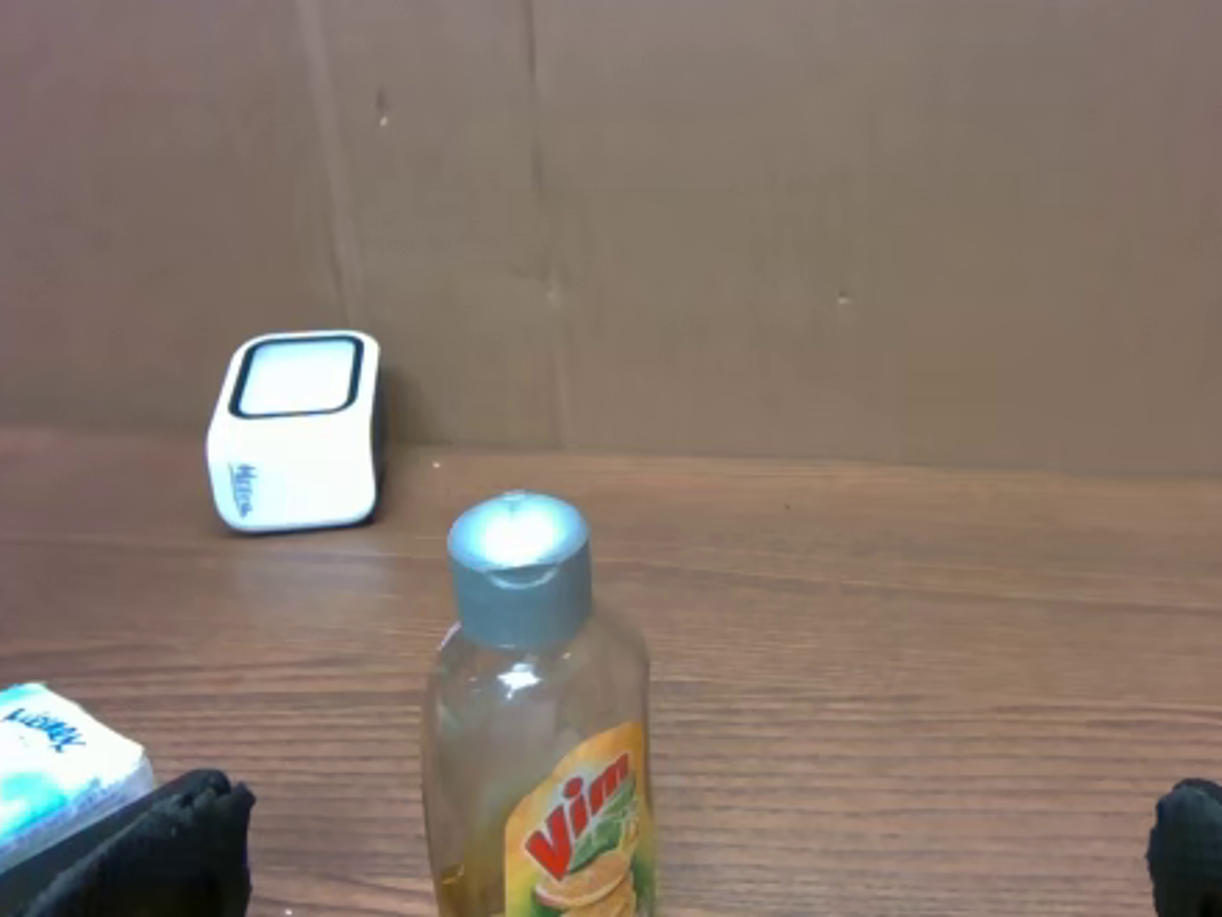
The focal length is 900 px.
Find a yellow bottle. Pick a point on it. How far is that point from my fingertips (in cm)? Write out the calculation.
Where the fingertips would meet: at (720, 821), depth ≈ 9.5 cm
Yellow bottle: at (540, 757), depth ≈ 20.5 cm
Ahead = object depth - fingertip depth = 20.5 - 9.5 = 11.0 cm
Right of the fingertips ≈ -4.1 cm
Down from the fingertips ≈ 2.6 cm
Straight-line distance = √(ahead² + right² + down²) = √(11.0² + (-4.1)² + 2.6²) = 12.0 cm
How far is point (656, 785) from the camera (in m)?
0.350
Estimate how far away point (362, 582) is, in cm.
48.3
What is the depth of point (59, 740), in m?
0.211
